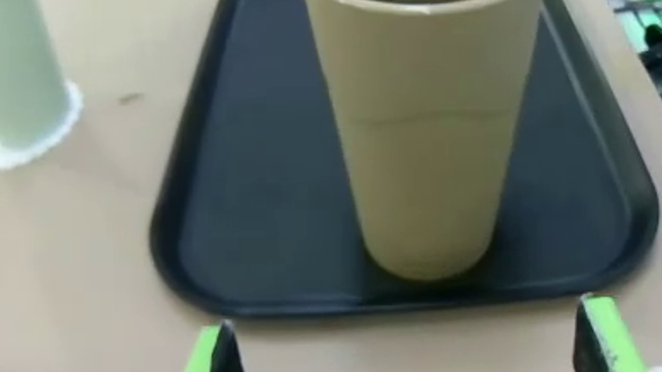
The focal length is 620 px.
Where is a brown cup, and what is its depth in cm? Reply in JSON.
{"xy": [425, 84], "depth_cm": 19.5}
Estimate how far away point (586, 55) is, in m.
0.389
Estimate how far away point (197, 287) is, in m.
0.292
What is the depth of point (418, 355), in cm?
26.2
